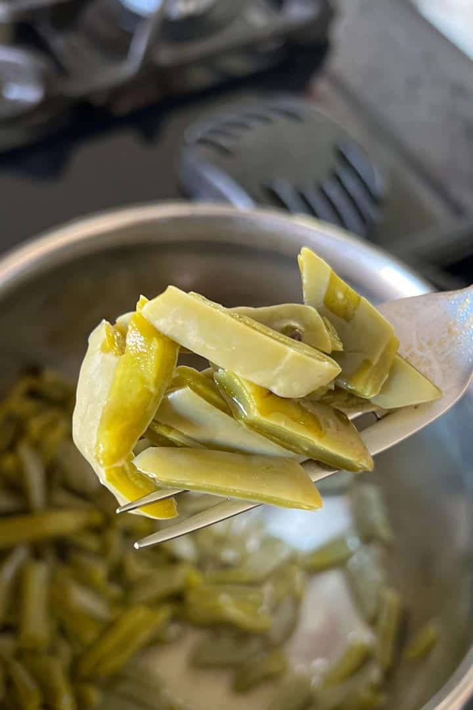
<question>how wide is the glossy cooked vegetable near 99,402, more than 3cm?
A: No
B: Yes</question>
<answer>A: No</answer>
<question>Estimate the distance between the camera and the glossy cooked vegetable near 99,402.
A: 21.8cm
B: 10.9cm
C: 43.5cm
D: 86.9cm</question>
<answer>A: 21.8cm</answer>
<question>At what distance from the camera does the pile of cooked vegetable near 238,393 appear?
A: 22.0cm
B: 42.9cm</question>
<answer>A: 22.0cm</answer>
